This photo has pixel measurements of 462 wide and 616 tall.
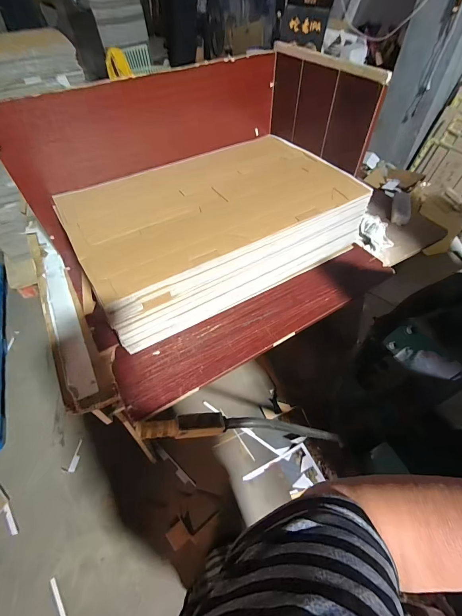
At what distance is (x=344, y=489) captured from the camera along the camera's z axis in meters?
0.254

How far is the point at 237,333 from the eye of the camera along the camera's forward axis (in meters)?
0.727

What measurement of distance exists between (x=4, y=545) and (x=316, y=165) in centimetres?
177.1

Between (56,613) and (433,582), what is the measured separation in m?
1.382

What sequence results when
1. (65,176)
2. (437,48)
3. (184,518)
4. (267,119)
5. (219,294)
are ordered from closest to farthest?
1. (219,294)
2. (65,176)
3. (267,119)
4. (184,518)
5. (437,48)

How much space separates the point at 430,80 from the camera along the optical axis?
1978mm

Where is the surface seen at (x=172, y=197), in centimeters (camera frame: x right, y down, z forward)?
(-15.4, -29.2, 76.9)

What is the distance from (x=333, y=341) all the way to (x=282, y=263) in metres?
0.932

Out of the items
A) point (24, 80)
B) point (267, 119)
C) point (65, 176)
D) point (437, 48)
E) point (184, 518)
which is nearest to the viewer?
point (65, 176)

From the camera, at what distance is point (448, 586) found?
0.208m

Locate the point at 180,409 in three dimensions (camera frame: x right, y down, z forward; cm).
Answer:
(-24.8, 49.8, 142.4)

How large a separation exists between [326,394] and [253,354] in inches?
38.83

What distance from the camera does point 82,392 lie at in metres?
0.647

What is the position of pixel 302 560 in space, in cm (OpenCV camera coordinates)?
(4.6, 16.4, 18.9)

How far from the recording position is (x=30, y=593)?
1.054 metres

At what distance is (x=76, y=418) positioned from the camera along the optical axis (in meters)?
1.388

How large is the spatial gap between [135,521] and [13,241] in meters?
1.683

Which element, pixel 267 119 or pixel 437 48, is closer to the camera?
pixel 267 119

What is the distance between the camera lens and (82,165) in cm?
84.8

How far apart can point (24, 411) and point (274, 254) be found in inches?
57.08

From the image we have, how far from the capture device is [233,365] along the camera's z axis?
2.210ft

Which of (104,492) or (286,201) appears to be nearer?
(286,201)

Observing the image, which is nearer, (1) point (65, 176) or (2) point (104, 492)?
(1) point (65, 176)
